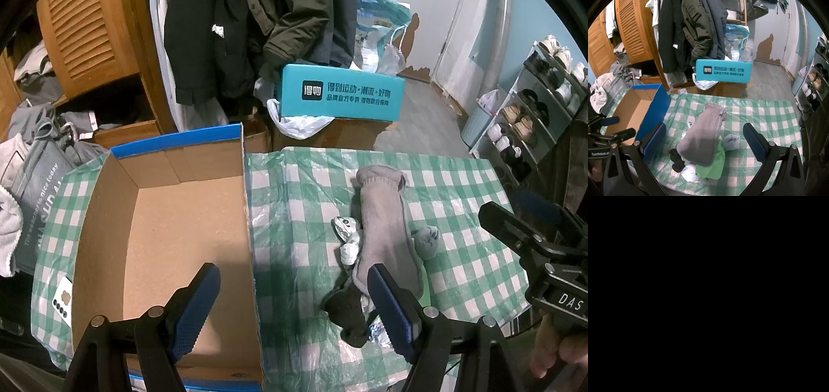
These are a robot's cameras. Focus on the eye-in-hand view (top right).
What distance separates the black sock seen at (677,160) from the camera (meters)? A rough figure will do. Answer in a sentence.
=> It's roughly 0.23 metres from the lens.
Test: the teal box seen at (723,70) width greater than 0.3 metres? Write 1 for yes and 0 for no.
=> 0
